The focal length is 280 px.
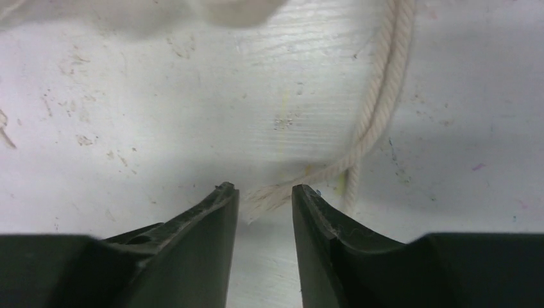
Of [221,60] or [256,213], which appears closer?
[221,60]

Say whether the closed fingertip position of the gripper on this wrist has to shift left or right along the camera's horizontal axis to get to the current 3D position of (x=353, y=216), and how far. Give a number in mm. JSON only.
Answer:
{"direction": "right", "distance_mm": 56}

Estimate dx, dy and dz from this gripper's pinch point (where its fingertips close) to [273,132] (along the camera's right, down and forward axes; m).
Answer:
(0.005, -0.032, 0.030)

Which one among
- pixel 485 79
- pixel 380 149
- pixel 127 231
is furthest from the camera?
pixel 127 231

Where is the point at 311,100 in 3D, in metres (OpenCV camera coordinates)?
(0.024, -0.031, 0.163)

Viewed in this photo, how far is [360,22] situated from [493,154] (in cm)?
9.3

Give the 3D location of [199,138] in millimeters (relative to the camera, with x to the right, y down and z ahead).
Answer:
(-52, -11, 206)

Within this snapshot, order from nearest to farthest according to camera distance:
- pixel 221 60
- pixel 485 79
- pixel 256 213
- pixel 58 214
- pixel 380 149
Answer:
pixel 485 79 < pixel 380 149 < pixel 221 60 < pixel 256 213 < pixel 58 214

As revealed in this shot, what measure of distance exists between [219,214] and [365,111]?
3.92 inches

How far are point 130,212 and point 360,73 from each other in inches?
9.49

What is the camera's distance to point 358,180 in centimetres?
16.7

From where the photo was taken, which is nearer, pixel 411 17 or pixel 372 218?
pixel 411 17

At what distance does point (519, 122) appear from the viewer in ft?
0.418

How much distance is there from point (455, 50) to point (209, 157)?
16.1 cm

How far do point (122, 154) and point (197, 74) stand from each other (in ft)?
0.373

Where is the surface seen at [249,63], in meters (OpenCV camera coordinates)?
(-0.013, -0.056, 0.171)

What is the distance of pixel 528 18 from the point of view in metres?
0.115

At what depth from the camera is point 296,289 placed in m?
0.215

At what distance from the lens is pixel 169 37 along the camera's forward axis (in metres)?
0.188

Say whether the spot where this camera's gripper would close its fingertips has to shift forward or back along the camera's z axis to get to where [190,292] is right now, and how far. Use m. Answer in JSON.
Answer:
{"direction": "back", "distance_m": 0.082}

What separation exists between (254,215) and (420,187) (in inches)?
4.45

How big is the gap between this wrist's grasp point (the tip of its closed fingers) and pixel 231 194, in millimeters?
27

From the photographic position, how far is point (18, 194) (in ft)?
1.155

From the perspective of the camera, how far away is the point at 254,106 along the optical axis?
17.9 centimetres

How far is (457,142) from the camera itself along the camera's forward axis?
140 millimetres

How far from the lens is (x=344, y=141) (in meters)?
0.163

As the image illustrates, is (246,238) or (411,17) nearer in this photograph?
(411,17)
